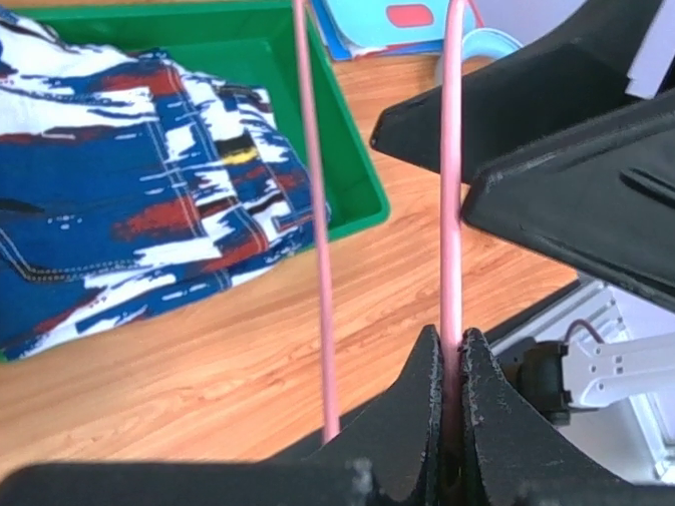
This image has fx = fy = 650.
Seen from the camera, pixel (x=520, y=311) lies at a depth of 842 millimeters.
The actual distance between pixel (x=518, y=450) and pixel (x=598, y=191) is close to 78 millimeters.
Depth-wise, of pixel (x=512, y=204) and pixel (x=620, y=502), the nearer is pixel (x=620, y=502).
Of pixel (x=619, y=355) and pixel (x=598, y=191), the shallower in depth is pixel (x=598, y=191).
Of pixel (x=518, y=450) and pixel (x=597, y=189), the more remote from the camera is pixel (x=597, y=189).
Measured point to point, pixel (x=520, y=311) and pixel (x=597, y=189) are 738 millimeters apart.
